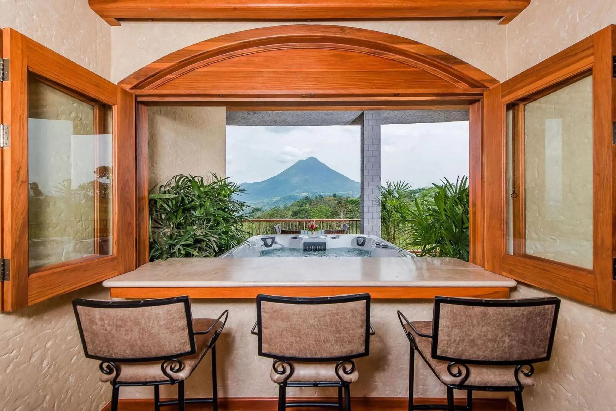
(1) Tell me the distance from the viewpoint to the leather seat cushion at [475, 370]. In m, please.
Solution: 1.26 metres
(2) Tell me the distance from the viewpoint to the hot tub. In m, please.
Solution: 4.35 metres
(3) Tell me the distance from the viewpoint to the arched wooden window header. In m, please.
Solution: 1.75 metres
(4) Tell me the distance from the viewpoint to the spot at pixel [77, 2]. In m, please.
Solution: 1.59 metres
